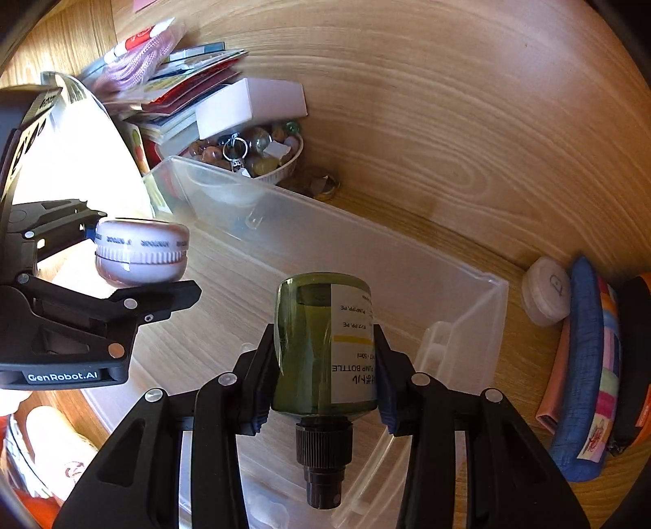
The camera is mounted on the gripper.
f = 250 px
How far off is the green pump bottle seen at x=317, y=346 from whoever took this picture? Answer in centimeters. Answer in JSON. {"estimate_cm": 8.1}
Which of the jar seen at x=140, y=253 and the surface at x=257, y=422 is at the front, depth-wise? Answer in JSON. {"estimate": "surface at x=257, y=422"}
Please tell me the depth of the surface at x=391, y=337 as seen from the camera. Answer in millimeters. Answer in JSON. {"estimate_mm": 169}
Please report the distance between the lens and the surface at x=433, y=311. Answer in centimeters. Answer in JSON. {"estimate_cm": 15.2}
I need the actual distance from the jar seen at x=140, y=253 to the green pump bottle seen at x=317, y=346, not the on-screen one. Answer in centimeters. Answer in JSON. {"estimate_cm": 9.8}
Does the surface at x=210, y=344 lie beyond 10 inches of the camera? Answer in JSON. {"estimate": false}
